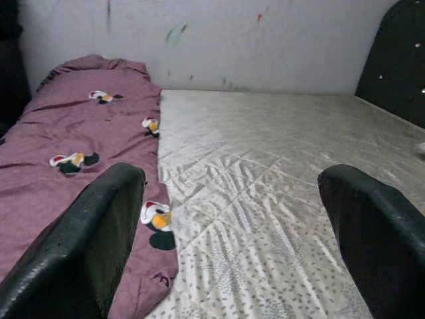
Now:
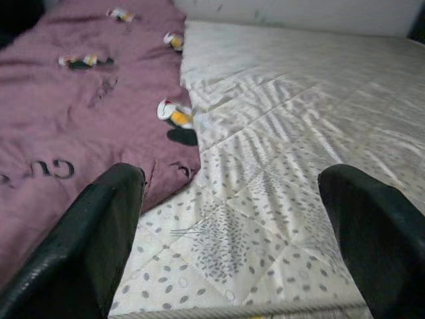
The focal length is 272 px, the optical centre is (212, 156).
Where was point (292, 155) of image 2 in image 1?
[254, 247]
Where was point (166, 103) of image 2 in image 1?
[147, 205]
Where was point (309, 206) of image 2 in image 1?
[266, 302]
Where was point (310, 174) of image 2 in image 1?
[268, 267]
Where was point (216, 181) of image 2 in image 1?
[192, 284]
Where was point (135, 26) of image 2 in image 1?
[115, 108]
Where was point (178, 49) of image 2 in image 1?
[155, 132]
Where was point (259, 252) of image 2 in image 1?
out of view
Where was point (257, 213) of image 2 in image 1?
[225, 314]
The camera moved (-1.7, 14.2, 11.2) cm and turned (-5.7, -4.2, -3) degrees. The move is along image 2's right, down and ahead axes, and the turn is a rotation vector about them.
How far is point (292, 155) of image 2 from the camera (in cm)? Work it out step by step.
In image 1: (254, 247)
Lens distortion: small
Corrected for the turn = (254, 247) rotated by (5.7, 4.2, 3) degrees = (269, 221)
Shift in y = 221 - 155 = 66 px
Pixels from centre = 221 - 156 = 65 px
Depth = (focal length · move down - pixels from centre · move ahead) / shift = (272 · 14.2 - 65 · 11.2) / 66 = (3862.4 - 728) / 66 = 3134.4 / 66 = 47.5 cm
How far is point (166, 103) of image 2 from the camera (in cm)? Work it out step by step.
In image 1: (147, 205)
Lens distortion: small
Corrected for the turn = (147, 205) rotated by (5.7, 4.2, 3) degrees = (167, 174)
Shift in y = 174 - 103 = 71 px
Pixels from centre = 174 - 156 = 18 px
Depth = (focal length · move down - pixels from centre · move ahead) / shift = (272 · 14.2 - 18 · 11.2) / 71 = (3862.4 - 201.6) / 71 = 3660.8 / 71 = 51.6 cm
